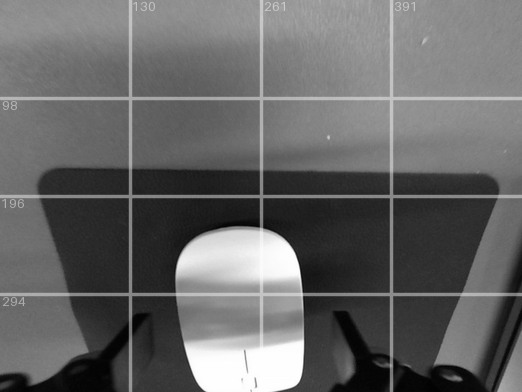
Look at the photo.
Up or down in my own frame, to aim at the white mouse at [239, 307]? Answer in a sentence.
In the camera picture, the vertical way to aim at the white mouse at [239, 307] is up.
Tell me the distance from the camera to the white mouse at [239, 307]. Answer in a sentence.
From the lens, the white mouse at [239, 307] is about 5.8 inches away.
